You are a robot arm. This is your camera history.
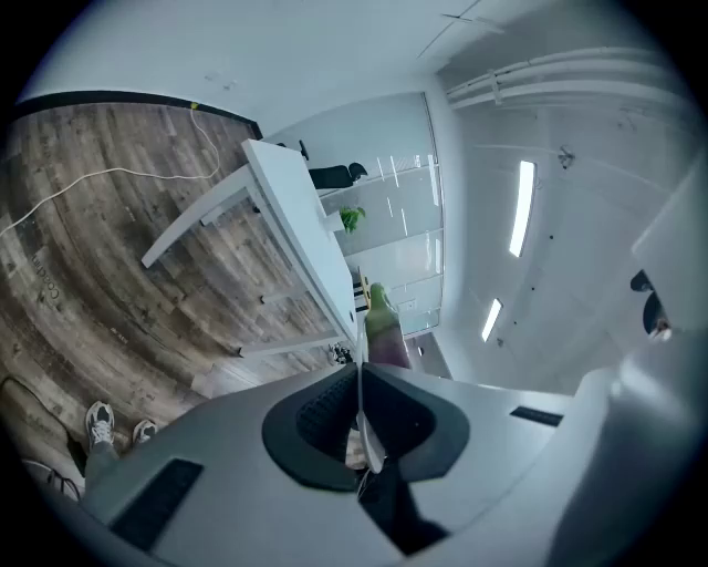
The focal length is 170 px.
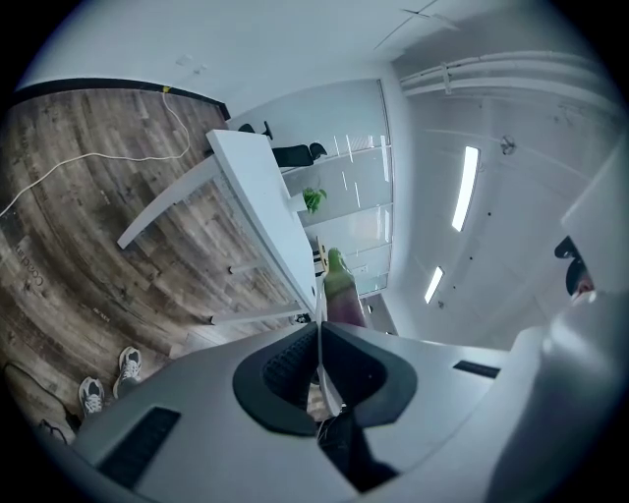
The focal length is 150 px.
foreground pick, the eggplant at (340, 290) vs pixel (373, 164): eggplant at (340, 290)
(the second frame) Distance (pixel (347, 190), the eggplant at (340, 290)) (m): 2.7
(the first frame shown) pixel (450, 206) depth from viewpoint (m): 2.5
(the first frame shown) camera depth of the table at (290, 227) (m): 0.4
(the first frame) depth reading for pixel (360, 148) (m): 1.9
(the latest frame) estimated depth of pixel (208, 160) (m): 0.3
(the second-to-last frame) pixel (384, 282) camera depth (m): 3.4
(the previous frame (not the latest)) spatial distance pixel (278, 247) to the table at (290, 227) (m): 1.5
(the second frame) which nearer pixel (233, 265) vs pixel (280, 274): pixel (280, 274)
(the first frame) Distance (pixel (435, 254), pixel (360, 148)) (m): 2.3
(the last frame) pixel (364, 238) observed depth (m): 3.2
